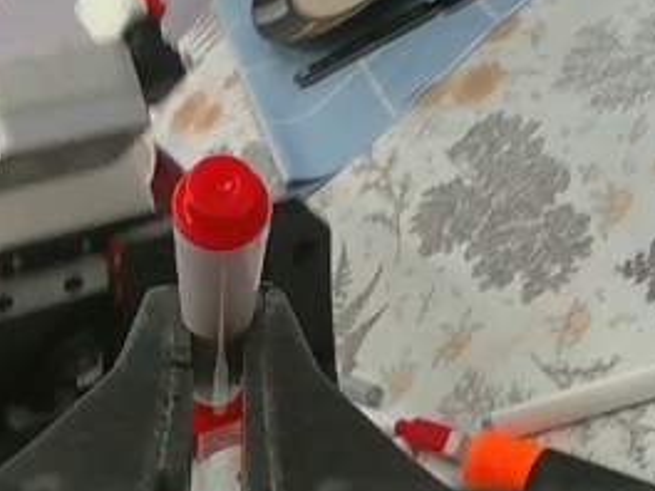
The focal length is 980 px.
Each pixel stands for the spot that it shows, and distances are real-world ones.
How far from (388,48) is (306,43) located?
8.4 cm

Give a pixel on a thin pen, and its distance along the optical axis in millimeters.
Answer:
[604,390], 394 millimeters

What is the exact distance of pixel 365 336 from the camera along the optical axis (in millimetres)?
518

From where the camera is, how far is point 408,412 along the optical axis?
1.542ft

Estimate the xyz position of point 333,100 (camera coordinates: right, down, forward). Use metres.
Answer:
(0.003, -0.098, 0.655)

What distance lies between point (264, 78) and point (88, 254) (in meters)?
0.462

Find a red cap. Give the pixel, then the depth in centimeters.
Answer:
(224,212), 9.9 centimeters

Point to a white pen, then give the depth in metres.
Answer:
(219, 311), 0.117 metres

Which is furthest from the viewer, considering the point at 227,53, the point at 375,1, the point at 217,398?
the point at 227,53

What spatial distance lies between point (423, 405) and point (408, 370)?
0.077 ft

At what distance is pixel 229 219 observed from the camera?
0.100 m

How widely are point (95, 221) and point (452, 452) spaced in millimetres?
222

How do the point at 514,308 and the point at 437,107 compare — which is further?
the point at 437,107

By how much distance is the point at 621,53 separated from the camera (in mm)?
495

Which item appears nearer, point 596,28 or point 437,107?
point 596,28

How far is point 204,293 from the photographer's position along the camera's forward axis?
0.373ft

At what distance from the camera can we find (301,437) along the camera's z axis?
0.293 feet

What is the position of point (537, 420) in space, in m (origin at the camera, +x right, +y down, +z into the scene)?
(0.084, 0.070, 0.409)

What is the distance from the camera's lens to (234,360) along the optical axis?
128mm

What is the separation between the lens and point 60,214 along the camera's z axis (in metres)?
0.253
